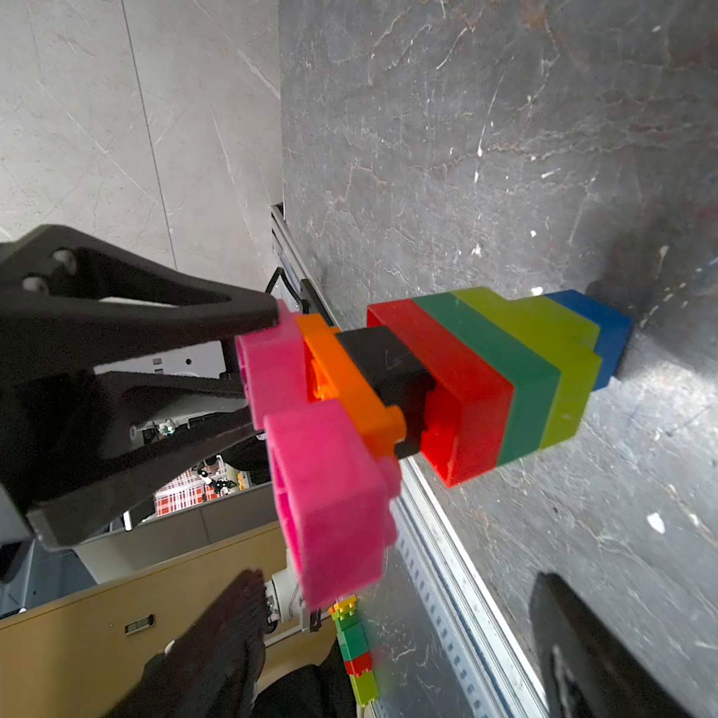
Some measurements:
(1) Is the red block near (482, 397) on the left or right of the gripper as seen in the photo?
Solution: right
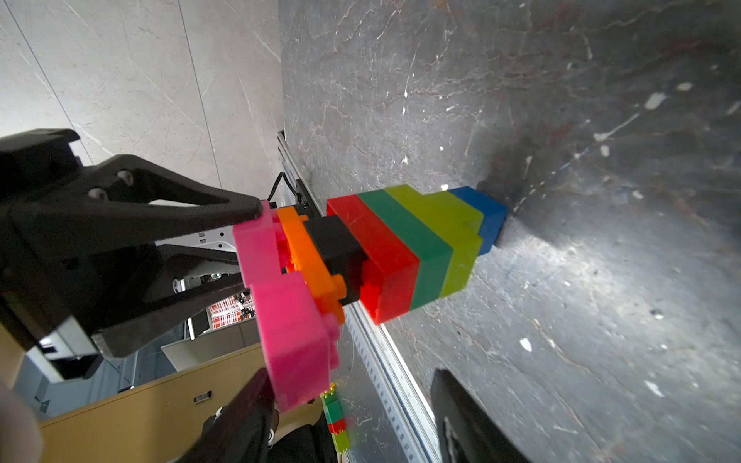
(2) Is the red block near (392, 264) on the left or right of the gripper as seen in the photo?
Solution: right
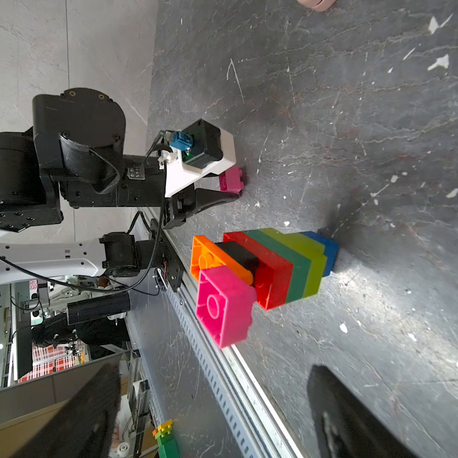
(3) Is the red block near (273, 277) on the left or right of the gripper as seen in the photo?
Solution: right
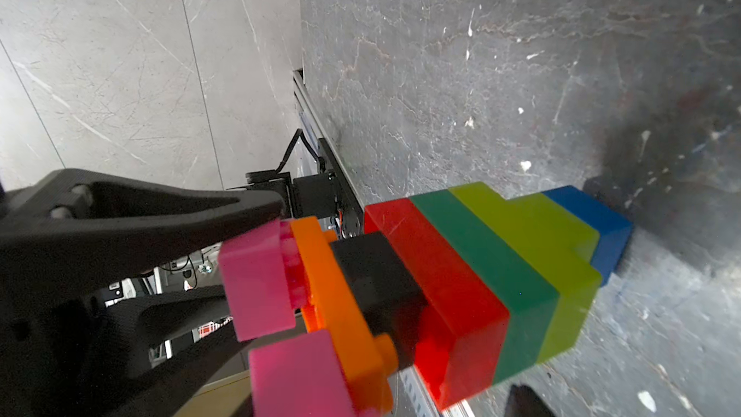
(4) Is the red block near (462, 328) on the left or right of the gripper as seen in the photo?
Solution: right
